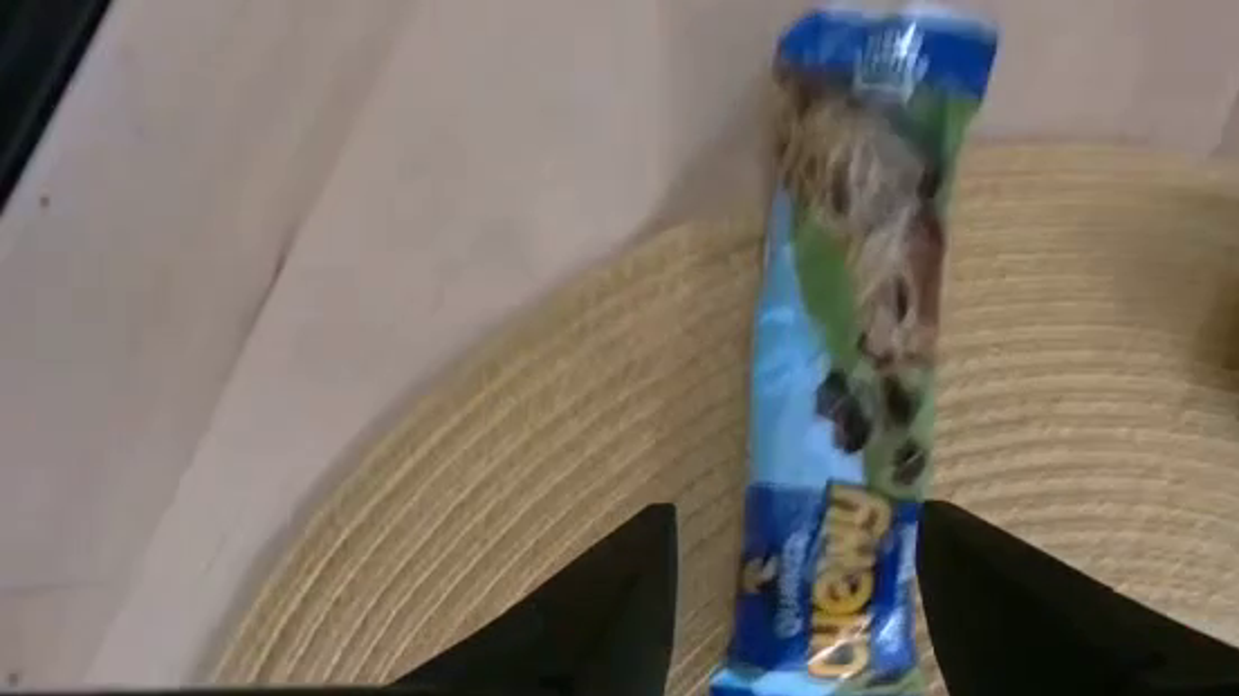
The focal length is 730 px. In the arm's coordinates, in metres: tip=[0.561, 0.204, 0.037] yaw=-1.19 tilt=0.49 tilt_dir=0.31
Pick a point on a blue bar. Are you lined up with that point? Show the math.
Blue bar: pixel (854, 427)
Where the gripper would land: (778, 527)
Offset right in the picture ≈ 0.013 m
Offset up in the picture ≈ 0.017 m
Picture right, in the arm's axes = (cos(yaw), sin(yaw)) = (cos(-1.19), sin(-1.19)) = (0.372, -0.928)
Picture up, in the arm's axes = (-sin(yaw), cos(yaw)) = (0.928, 0.372)
Move = offset right × picture right + offset up × picture up = 0.013 × (0.372, -0.928) + 0.017 × (0.928, 0.372) = (0.021, -0.006) m
New position = tip + move = (0.561, 0.204) + (0.021, -0.006) = (0.582, 0.198) m
Length of the move = √(0.021² + (-0.006)²) = 0.022 m
Lined up (within 0.02 m)? 0.022 ≥ 0.02, so no
